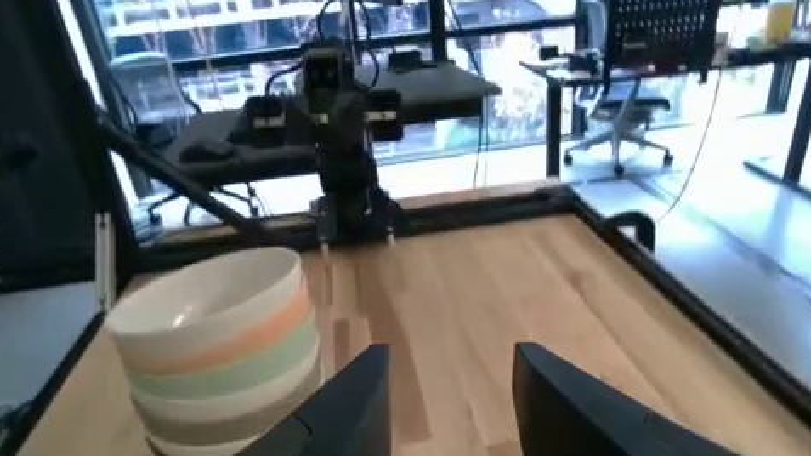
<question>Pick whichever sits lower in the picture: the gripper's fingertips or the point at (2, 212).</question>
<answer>In the picture, the gripper's fingertips appear lower than the point at (2, 212).</answer>
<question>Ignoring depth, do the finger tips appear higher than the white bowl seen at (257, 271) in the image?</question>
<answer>No.</answer>
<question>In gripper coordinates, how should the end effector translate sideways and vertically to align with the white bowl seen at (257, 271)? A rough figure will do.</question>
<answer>Go 14 cm left and 11 cm down.</answer>
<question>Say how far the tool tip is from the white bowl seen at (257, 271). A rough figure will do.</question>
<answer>About 40 cm straight-line.</answer>
